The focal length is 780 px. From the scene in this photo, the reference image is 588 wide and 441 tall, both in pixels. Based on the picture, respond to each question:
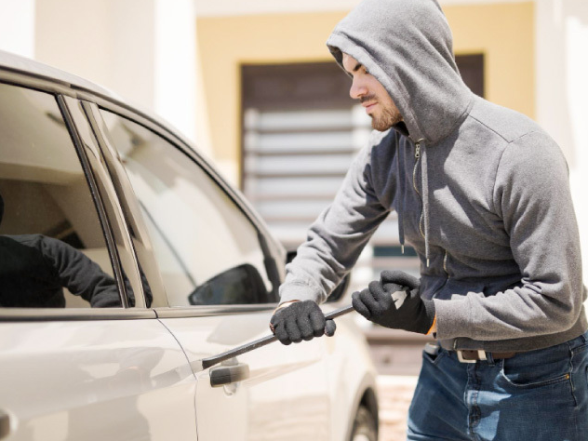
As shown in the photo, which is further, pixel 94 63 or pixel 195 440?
pixel 94 63

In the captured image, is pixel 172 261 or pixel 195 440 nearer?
pixel 195 440

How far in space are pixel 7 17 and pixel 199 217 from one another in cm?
245

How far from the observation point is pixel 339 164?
7.25m

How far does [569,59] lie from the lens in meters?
6.17

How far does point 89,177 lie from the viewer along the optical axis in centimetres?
176

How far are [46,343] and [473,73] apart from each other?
6.08m

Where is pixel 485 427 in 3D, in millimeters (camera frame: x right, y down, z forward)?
(475, 514, 1939)

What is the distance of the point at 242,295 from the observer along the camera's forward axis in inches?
100

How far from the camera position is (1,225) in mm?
1663

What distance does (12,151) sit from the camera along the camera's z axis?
1739 millimetres

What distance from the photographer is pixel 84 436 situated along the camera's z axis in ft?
4.47

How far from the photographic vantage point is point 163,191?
538 cm

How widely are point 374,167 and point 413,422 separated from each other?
727 mm

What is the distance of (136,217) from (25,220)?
0.26 meters

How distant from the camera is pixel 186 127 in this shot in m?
6.58

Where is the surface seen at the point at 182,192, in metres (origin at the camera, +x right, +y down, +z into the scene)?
(-0.83, -0.21, 5.86)

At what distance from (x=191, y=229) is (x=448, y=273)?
483 centimetres

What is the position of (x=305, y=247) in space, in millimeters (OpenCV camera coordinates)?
(34, 78, 2318)

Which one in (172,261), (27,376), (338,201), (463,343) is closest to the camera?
(27,376)

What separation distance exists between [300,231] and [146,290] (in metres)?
5.42

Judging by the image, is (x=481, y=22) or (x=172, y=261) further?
(x=481, y=22)

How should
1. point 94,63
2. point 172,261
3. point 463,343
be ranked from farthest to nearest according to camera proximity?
point 94,63 → point 172,261 → point 463,343
